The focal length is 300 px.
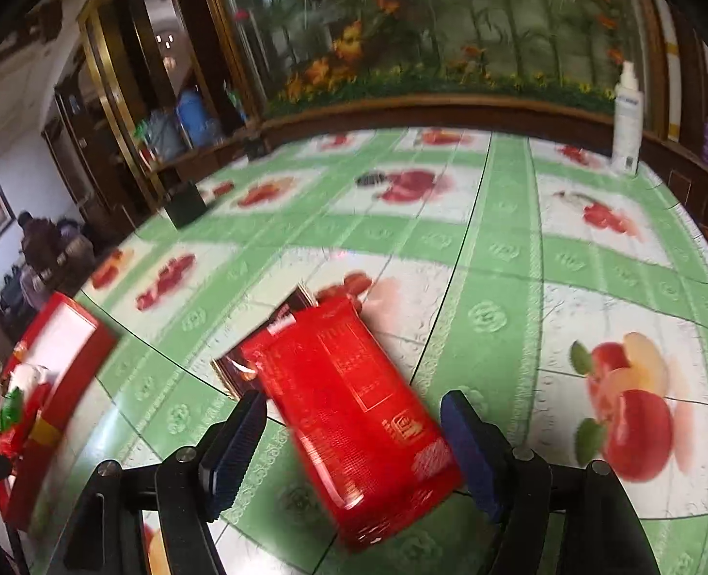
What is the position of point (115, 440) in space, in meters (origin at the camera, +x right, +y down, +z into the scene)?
(-0.169, 0.102, 0.138)

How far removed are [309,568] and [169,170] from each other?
233.1 centimetres

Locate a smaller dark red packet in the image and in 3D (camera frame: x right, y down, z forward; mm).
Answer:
[257,350], at (-48, 31, 141)

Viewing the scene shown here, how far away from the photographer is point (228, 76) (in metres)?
1.208

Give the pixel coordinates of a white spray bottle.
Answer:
(627,122)

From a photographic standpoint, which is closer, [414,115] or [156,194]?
[414,115]

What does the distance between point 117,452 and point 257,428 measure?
0.141 m

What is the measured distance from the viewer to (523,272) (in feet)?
0.574

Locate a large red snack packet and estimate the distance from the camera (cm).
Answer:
(349,409), 11.2 cm

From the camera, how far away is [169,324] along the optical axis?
217 millimetres

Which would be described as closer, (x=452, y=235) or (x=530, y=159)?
(x=452, y=235)

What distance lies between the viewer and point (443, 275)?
0.619 ft

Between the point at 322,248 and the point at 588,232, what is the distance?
0.751 feet

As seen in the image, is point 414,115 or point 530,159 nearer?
point 530,159

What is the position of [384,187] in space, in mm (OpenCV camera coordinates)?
(33, -108, 309)

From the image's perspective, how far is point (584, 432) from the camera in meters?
0.093

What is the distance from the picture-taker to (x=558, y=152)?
330 mm

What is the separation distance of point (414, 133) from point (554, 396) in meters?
0.463

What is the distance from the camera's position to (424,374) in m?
0.139

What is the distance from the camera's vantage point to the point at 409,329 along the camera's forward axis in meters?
0.162
